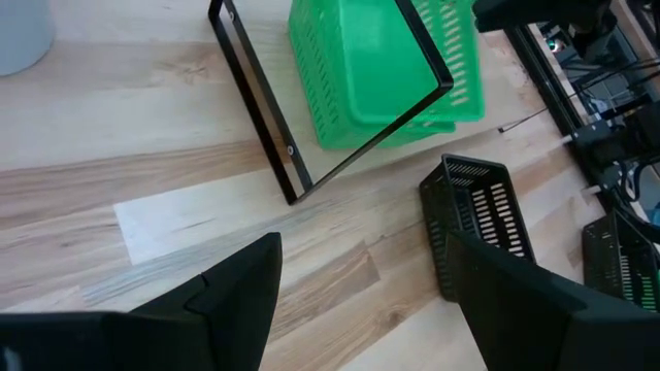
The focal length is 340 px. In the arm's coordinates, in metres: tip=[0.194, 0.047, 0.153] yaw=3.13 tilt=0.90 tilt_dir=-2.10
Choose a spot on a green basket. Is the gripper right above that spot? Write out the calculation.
Green basket: at (342, 86)
Spot straight below the gripper: (224, 293)
Error right in the image ≈ 0.031 m
Error up in the image ≈ 0.121 m
Image right, in the arm's axes = (cos(yaw), sin(yaw)) = (cos(3.13), sin(3.13)) = (-1.000, 0.012)
Image up, in the arm's axes = (-sin(yaw), cos(yaw)) = (-0.012, -1.000)
Move = error right × image right + error up × image up = 0.031 × (-1.000, 0.012) + 0.121 × (-0.012, -1.000) = (-0.032, -0.121) m
Target = tip + move = (0.194, 0.047) + (-0.032, -0.121) = (0.162, -0.074) m
Length of the move = √((-0.032)² + (-0.121)²) = 0.125 m
Lined up (within 0.02 m)? 0.125 ≥ 0.02, so no
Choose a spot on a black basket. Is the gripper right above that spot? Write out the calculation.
Black basket: at (466, 190)
Spot straight below the gripper: (224, 293)
Error right in the image ≈ 0.285 m
Error up in the image ≈ 0.141 m
Image right, in the arm's axes = (cos(yaw), sin(yaw)) = (cos(3.13), sin(3.13)) = (-1.000, 0.012)
Image up, in the arm's axes = (-sin(yaw), cos(yaw)) = (-0.012, -1.000)
Move = error right × image right + error up × image up = 0.285 × (-1.000, 0.012) + 0.141 × (-0.012, -1.000) = (-0.287, -0.138) m
Target = tip + move = (0.194, 0.047) + (-0.287, -0.138) = (-0.093, -0.091) m
Length of the move = √((-0.287)² + (-0.138)²) = 0.318 m
Lined up (within 0.02 m)? 0.318 ≥ 0.02, so no
